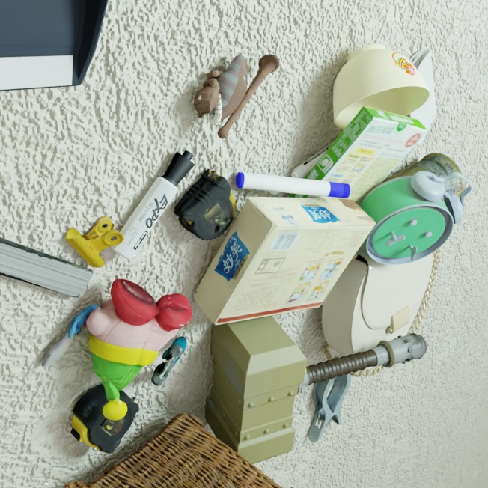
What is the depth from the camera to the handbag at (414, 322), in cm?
108.1
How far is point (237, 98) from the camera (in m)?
0.67
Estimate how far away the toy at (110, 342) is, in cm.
71.2
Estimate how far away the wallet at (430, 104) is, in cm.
96.9
